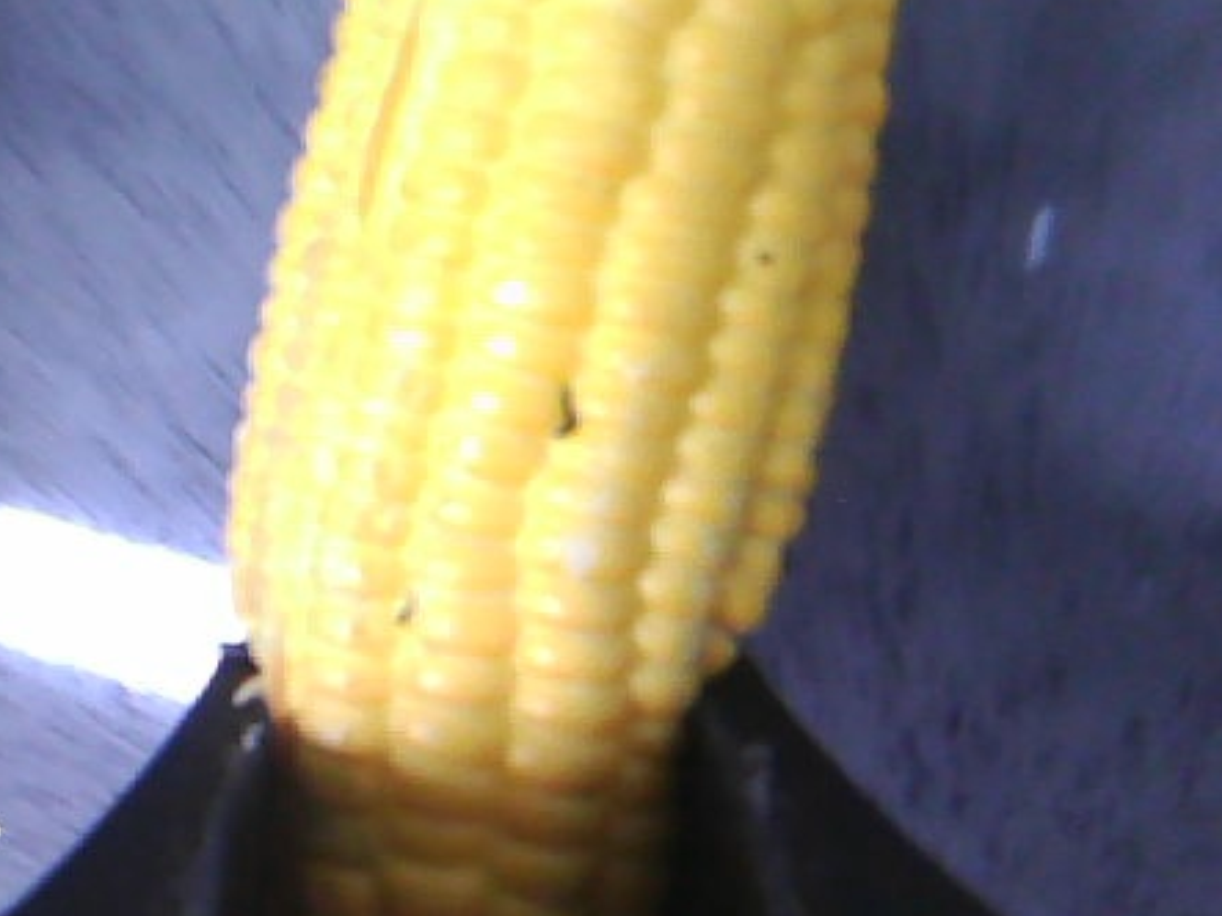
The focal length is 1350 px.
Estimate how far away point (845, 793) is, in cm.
8.3
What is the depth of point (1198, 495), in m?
0.17
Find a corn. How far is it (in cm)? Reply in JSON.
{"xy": [558, 307], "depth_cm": 8.9}
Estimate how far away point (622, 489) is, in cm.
9.0
